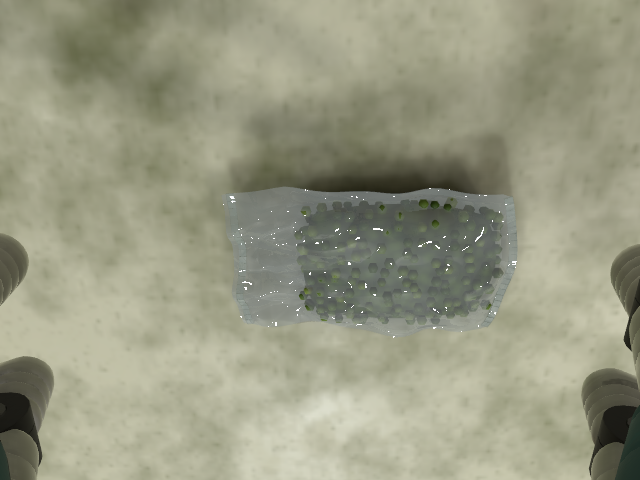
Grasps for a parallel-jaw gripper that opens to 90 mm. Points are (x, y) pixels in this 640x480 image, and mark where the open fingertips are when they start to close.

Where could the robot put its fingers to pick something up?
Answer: [[397, 167], [398, 338]]

